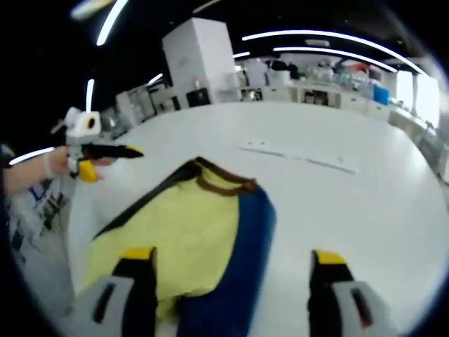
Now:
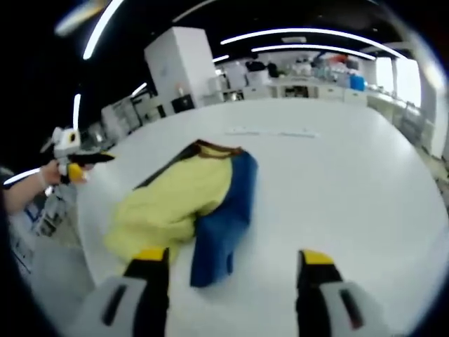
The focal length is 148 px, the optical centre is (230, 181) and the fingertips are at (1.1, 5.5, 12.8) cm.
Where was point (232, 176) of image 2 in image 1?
[239, 225]
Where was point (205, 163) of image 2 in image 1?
[205, 197]
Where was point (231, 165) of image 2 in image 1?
[239, 207]
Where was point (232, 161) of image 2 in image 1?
[240, 201]
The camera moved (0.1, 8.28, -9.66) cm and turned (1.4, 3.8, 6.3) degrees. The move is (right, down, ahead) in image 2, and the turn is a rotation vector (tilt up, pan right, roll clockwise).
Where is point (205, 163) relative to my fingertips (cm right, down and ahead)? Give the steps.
Match in image 1: (205, 197)
Lens distortion: small
Without the rotation = (205, 197) rotated by (-1.4, -3.8, -6.3) degrees = (197, 204)
Parallax in y = 204 - 163 = 41 px
Pixels from centre = 204 - 181 = 23 px
Depth = (focal length * move down - pixels from centre * move ahead) / parallax = (148 * 8.28 - 23 * (-9.66)) / 41 = (1225.44 - (-222.18)) / 41 = 1447.62 / 41 = 35.3 cm
Right of the camera = (x - centre x) * depth / focal length = (205 - 230) * 35.3 / 148 = -6.0 cm
Down from the camera = (y - centre y) * depth / focal length = (163 - 181) * 35.3 / 148 = -4.3 cm
From the fingertips = (right, down, depth) - fingertips = (-6.0, -4.3, 35.3) - (1.1, 5.5, 12.8) = (-7.1, -9.8, 22.5) cm
Between the fingers? no
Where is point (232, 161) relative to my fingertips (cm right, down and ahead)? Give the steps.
Match in image 1: (240, 201)
Lens distortion: small
Without the rotation = (240, 201) rotated by (-1.4, -3.8, -6.3) degrees = (233, 204)
Parallax in y = 204 - 161 = 43 px
Pixels from centre = 204 - 181 = 23 px
Depth = (focal length * move down - pixels from centre * move ahead) / parallax = (148 * 8.28 - 23 * (-9.66)) / 43 = (1225.44 - (-222.18)) / 43 = 1447.62 / 43 = 33.7 cm
Right of the camera = (x - centre x) * depth / focal length = (232 - 230) * 33.7 / 148 = 0.5 cm
Down from the camera = (y - centre y) * depth / focal length = (161 - 181) * 33.7 / 148 = -4.6 cm
From the fingertips = (right, down, depth) - fingertips = (0.5, -4.6, 33.7) - (1.1, 5.5, 12.8) = (-0.6, -10.1, 20.9) cm
Between the fingers? no
